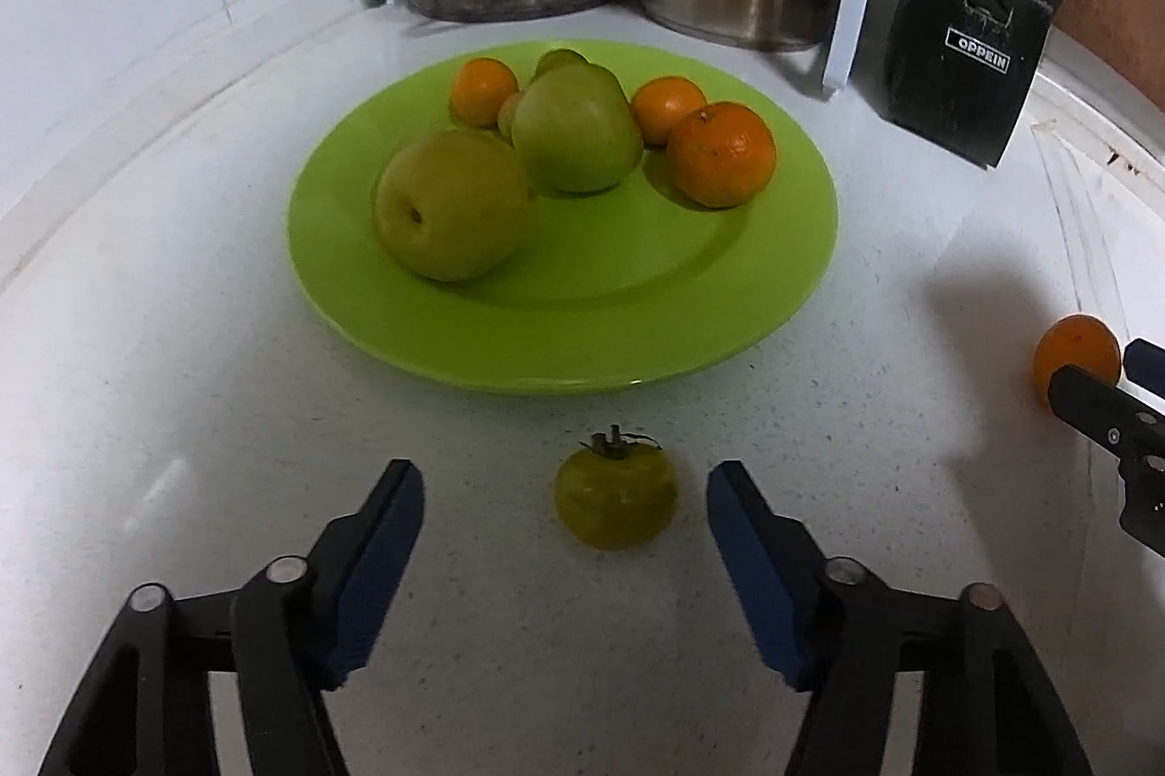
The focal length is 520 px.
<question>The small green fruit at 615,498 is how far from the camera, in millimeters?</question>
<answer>112 mm</answer>
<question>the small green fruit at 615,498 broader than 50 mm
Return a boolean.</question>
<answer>False</answer>
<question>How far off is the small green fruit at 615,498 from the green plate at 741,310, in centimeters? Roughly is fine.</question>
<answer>7 cm</answer>
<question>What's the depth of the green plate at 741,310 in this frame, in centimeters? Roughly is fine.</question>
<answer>15 cm</answer>
